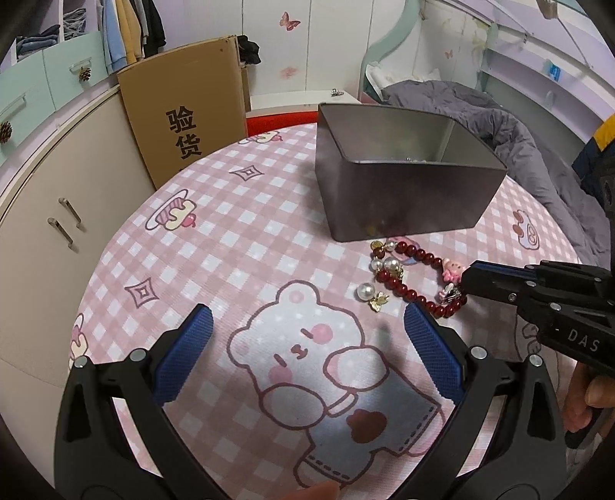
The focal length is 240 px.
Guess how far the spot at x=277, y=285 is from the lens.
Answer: 14.6 centimeters
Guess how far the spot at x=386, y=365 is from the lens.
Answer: 11.5 centimeters
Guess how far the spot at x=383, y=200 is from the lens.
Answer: 14.2 centimeters
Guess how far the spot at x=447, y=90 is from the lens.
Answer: 106.6 centimeters
